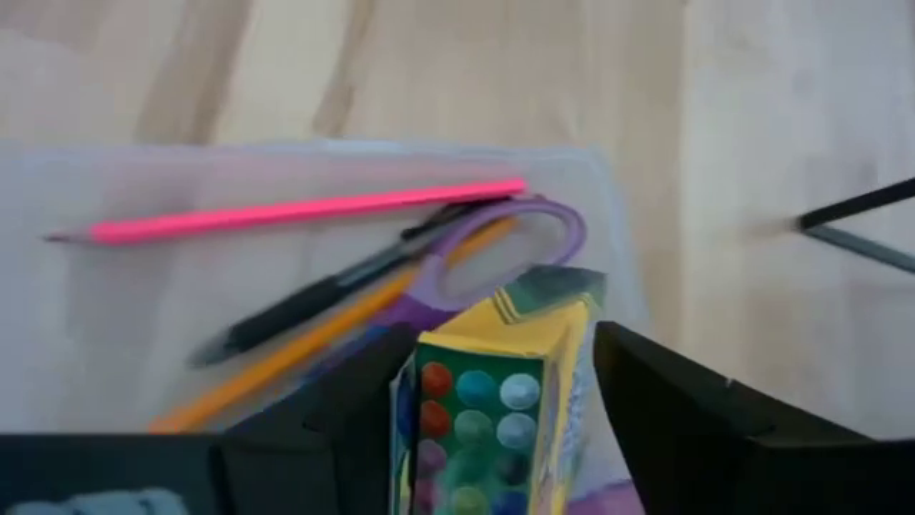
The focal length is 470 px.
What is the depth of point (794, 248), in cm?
28.6
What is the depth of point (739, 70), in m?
0.302
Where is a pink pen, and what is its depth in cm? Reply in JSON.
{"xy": [286, 212], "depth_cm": 17.2}
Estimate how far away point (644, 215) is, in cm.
24.5
